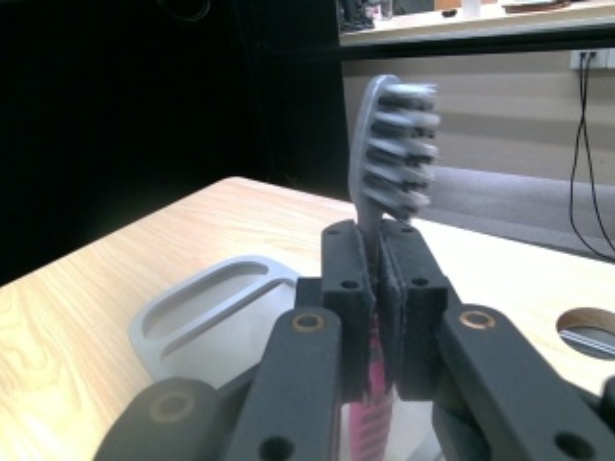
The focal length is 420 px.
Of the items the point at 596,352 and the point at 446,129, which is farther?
the point at 446,129

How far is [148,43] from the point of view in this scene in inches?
53.54

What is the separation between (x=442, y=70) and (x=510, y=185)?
1.767ft

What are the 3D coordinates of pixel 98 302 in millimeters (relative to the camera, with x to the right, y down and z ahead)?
(-213, 74, 438)

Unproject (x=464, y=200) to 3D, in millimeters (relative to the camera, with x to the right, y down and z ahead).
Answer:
(670, -128, 1751)

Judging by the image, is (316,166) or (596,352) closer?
(596,352)

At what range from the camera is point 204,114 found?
5.058 ft

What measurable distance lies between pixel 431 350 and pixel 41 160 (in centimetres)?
140.3

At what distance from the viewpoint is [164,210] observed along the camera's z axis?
2.052 feet

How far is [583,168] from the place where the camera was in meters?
1.208

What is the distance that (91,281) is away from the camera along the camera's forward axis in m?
0.482

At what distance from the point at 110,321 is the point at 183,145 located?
47.31 inches

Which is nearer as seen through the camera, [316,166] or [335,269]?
[335,269]

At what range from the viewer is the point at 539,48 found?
821 millimetres

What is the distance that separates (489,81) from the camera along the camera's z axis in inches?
50.52

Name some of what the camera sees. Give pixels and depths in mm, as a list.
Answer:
- toothbrush (391,152): 91 mm

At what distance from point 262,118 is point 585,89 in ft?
3.450

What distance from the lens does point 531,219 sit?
4.870ft
